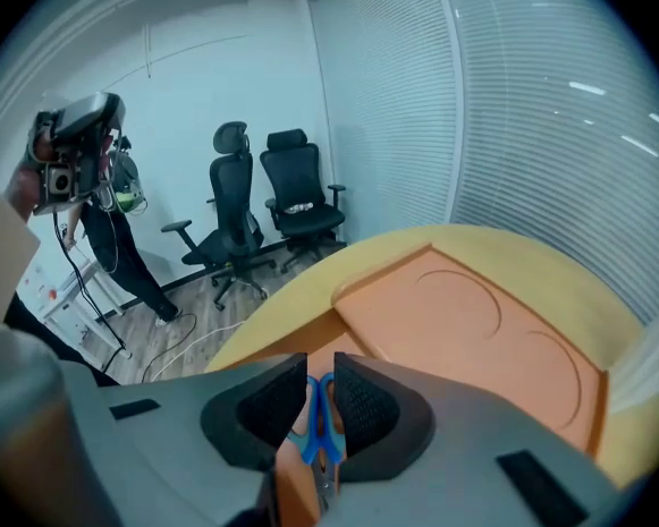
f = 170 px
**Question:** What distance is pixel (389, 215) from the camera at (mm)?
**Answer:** 1071 millimetres, roughly.

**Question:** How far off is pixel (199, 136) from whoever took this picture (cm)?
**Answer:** The depth is 102.8 centimetres.

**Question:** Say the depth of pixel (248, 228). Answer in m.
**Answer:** The depth is 1.082 metres.

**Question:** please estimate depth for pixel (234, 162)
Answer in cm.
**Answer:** 81.7 centimetres, roughly.

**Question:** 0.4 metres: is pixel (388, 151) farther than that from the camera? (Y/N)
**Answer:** Y.

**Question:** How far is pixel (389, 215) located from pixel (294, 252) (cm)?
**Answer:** Straight line: 104.6 centimetres.

